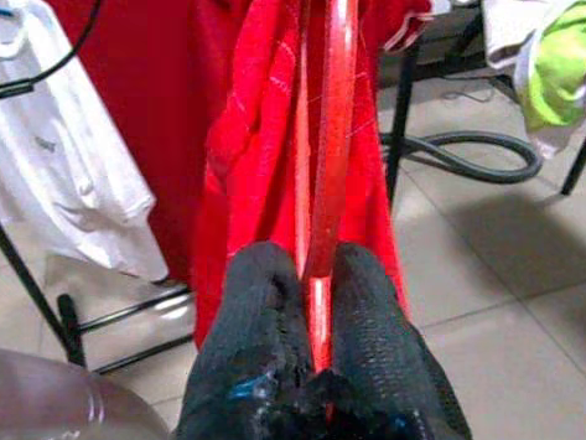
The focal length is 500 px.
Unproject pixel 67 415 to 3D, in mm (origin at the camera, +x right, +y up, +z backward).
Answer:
(-205, -178, -431)

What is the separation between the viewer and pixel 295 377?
0.062 metres

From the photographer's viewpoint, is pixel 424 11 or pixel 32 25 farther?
pixel 424 11

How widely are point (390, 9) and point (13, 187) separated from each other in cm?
69.6

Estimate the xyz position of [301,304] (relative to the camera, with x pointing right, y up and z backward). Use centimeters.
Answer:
(0.1, -1.3, -7.5)

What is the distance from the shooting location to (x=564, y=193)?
1320 mm

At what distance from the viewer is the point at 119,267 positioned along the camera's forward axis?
0.895 metres

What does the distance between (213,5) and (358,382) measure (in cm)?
73.4

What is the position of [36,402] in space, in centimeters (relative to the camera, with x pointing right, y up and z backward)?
(-22.1, -15.7, -40.7)

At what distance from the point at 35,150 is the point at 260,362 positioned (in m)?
0.813

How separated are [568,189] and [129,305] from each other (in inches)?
44.95

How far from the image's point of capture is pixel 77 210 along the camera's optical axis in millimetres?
811

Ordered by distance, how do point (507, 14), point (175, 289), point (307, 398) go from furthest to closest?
1. point (175, 289)
2. point (507, 14)
3. point (307, 398)

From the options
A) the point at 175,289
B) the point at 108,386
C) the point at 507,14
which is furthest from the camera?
the point at 175,289

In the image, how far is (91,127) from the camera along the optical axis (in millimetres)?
678

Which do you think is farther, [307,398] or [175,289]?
[175,289]

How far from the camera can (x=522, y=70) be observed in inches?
24.02

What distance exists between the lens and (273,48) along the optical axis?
12.7 centimetres

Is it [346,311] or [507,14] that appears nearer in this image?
[346,311]

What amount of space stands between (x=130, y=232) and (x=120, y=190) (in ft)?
0.347

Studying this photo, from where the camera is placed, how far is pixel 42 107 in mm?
691

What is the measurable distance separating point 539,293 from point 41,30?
3.521 ft

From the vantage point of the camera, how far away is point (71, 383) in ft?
1.467
